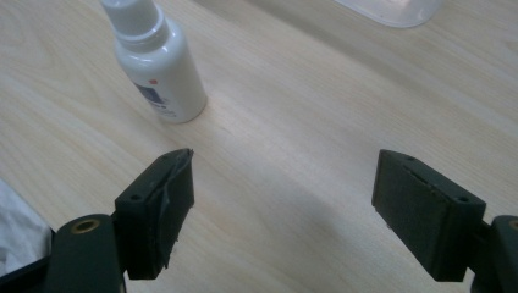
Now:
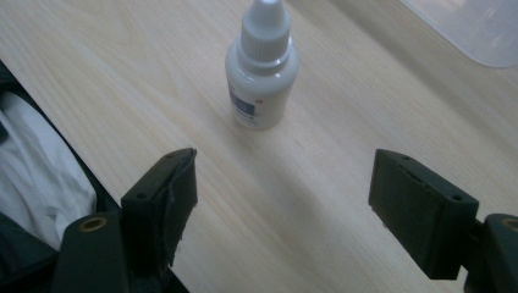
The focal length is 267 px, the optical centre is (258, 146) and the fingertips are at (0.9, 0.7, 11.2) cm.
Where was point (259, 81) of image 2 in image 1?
[146, 58]
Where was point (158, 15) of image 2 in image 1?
[79, 37]
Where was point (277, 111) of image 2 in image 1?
[192, 98]
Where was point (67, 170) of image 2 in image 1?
[18, 208]
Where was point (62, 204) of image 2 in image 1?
[11, 243]
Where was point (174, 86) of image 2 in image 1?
[97, 97]
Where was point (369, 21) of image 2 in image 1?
[281, 8]
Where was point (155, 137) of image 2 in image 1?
[80, 147]
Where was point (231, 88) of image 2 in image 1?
[130, 76]
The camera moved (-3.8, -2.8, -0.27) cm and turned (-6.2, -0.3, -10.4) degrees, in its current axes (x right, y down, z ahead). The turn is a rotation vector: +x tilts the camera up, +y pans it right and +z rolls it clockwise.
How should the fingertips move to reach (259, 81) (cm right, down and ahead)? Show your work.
Same point in image 1: (146, 58)
Lens distortion: small
Without the rotation = (146, 58) rotated by (6.2, 0.3, 10.4) degrees = (164, 5)
Parallax in x = 164 − 259 = -95 px
Pixels from centre = 164 − 258 = -94 px
Depth = (focal length × move right − pixels from centre × move ahead) / parallax = (267 × (-3.8) − (-94) × (-0.27)) / (-95) = (-1014.6 − 25.38) / (-95) = -1039.98 / (-95) = 10.9 cm
Right of the camera = (x − centre x) × depth / focal length = (259 − 258) × 10.9 / 267 = 0.0 cm
Down from the camera = (y − centre y) × depth / focal length = (81 − 146) × 10.9 / 267 = -2.7 cm
Offset = (right, down, depth) − fingertips = (0.0, -2.7, 10.9) − (0.9, 0.7, 11.2) = (-0.9, -3.4, -0.3) cm
Between the fingers? no
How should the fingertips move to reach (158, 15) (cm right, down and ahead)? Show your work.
Same point in image 1: (79, 37)
Lens distortion: small
Without the rotation = (79, 37) rotated by (6.2, 0.3, 10.4) degrees = (97, -31)
Parallax in x = 97 − 158 = -61 px
Pixels from centre = 97 − 258 = -161 px
Depth = (focal length × move right − pixels from centre × move ahead) / parallax = (267 × (-3.8) − (-161) × (-0.27)) / (-61) = (-1014.6 − 43.47) / (-61) = -1058.07 / (-61) = 17.3 cm
Right of the camera = (x − centre x) × depth / focal length = (158 − 258) × 17.3 / 267 = -6.5 cm
Down from the camera = (y − centre y) × depth / focal length = (15 − 146) × 17.3 / 267 = -8.5 cm
Offset = (right, down, depth) − fingertips = (-6.5, -8.5, 17.3) − (0.9, 0.7, 11.2) = (-7.4, -9.2, 6.1) cm
Between the fingers? no
